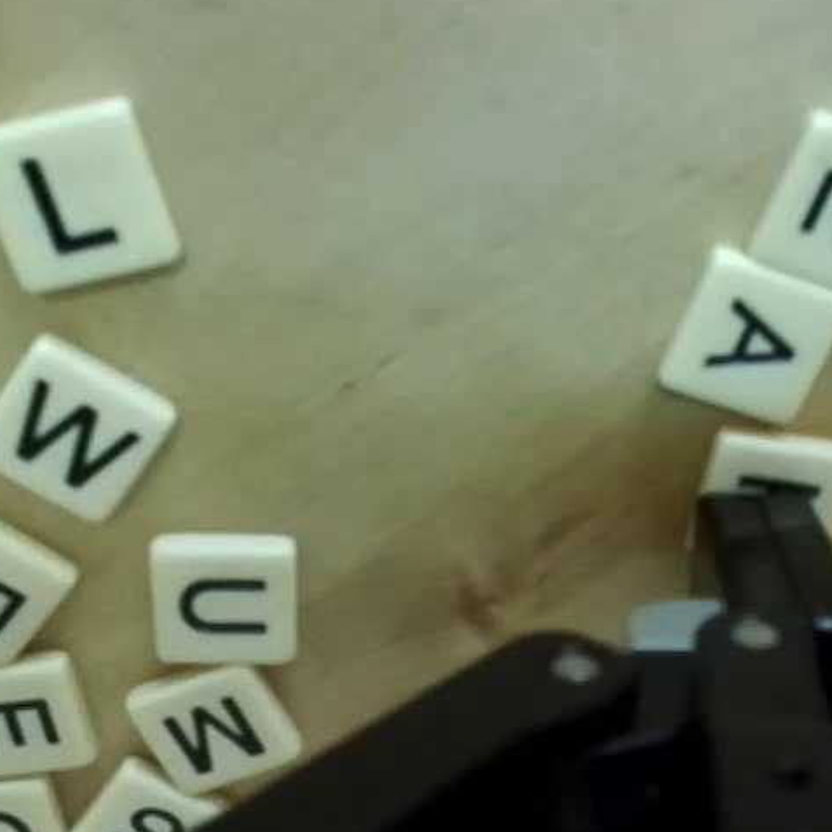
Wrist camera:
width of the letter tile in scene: 0.019 meters
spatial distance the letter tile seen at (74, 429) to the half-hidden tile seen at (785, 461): 0.091 meters
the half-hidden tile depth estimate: 0.170 meters
